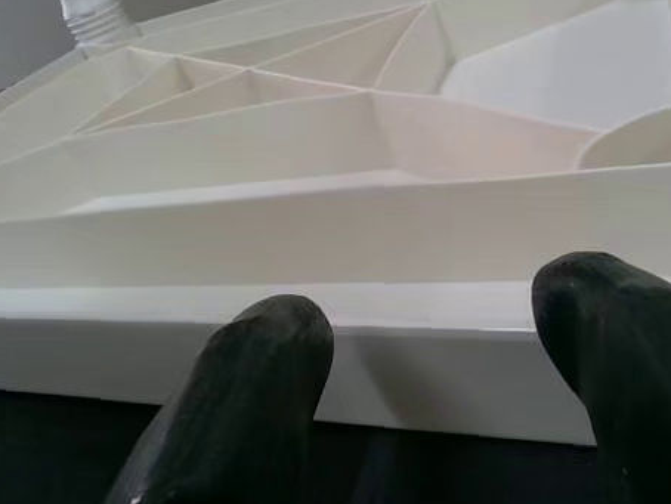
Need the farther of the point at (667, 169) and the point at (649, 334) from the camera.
point at (667, 169)
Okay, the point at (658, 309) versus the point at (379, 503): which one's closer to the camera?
point at (658, 309)
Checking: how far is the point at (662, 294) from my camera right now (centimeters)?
7.0
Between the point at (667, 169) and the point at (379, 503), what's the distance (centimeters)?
8.2
